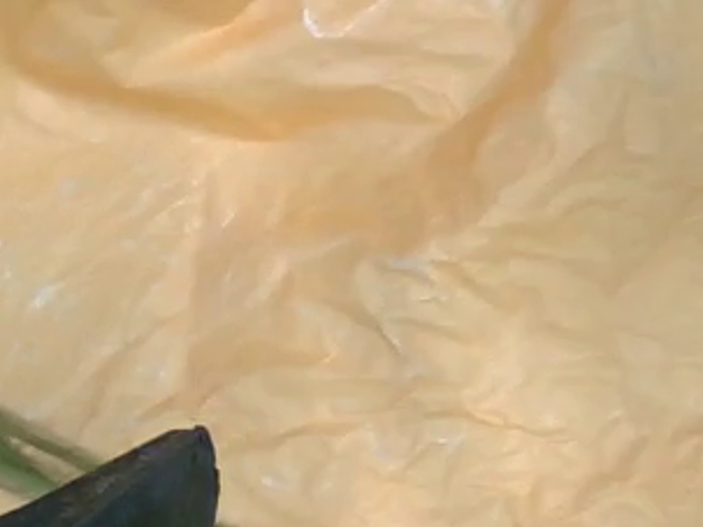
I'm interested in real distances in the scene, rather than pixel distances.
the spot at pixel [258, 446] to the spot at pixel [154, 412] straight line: 1.5 in
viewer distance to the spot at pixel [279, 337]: 14.6 in
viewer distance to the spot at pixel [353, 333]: 14.3 in
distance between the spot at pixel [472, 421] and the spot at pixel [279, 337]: 3.0 in
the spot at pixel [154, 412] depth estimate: 14.7 in
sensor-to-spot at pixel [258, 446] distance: 14.5 in
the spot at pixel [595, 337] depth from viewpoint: 14.5 in
